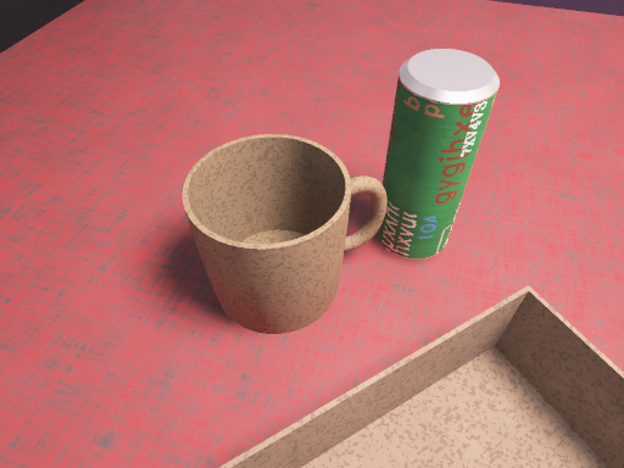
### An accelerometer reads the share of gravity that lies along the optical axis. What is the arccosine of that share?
About 42 degrees.

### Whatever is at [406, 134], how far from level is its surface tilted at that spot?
About 90 degrees.

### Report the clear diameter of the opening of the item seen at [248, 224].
About 3.4 inches.

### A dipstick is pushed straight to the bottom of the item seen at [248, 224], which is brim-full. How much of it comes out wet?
About 3.2 inches.

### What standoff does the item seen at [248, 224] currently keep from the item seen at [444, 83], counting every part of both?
About 0.2 inches.

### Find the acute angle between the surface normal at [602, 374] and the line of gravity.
About 90 degrees.

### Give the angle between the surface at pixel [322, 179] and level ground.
About 89 degrees.

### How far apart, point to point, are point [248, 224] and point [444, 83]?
About 6.4 inches.

